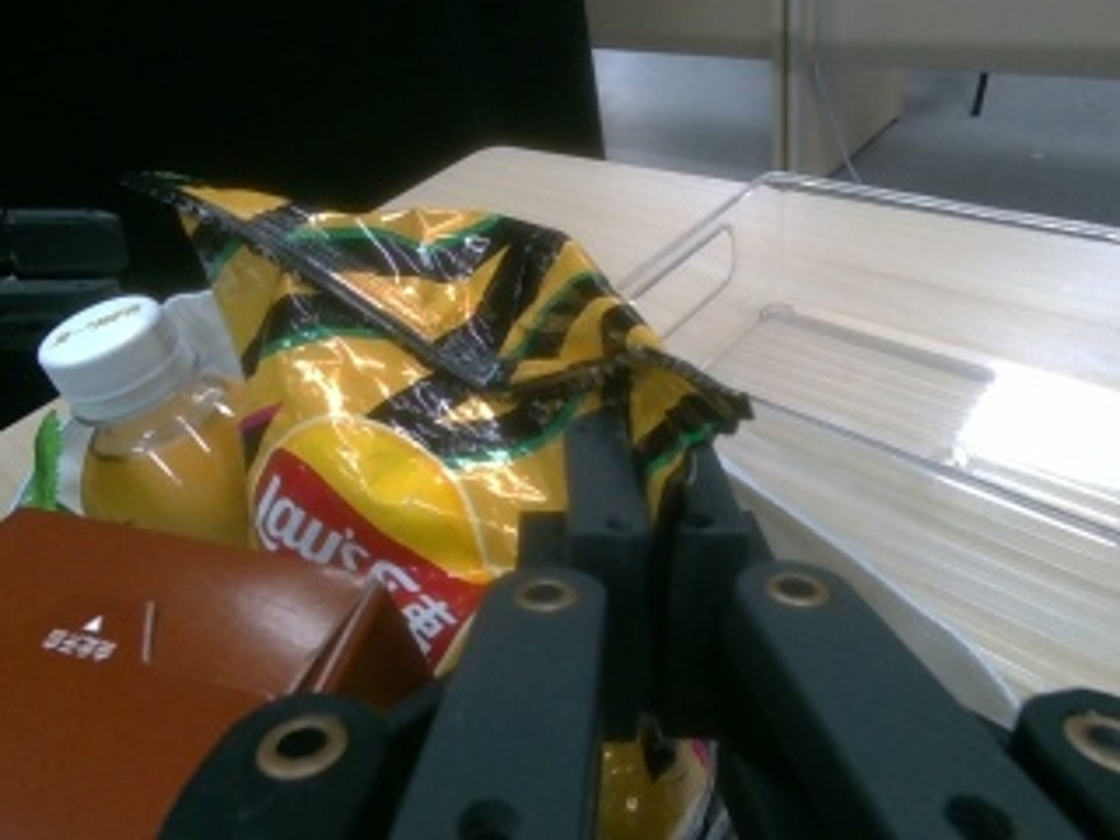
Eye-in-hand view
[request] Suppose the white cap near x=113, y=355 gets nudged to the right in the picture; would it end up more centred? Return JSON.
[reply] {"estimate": "yes"}
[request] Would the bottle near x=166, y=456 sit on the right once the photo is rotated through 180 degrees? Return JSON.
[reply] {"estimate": "yes"}
